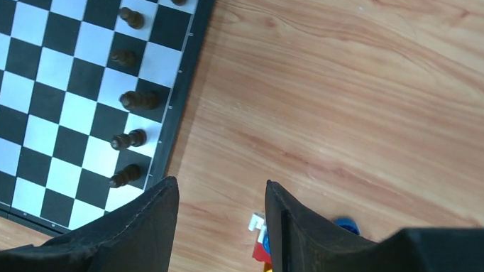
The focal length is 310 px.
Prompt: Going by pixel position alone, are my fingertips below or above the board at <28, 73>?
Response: below

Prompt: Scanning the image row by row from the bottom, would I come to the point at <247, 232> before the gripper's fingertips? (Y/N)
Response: Y

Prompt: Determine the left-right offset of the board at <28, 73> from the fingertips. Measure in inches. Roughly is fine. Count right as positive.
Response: -8

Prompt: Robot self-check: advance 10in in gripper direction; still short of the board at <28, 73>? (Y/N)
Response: N

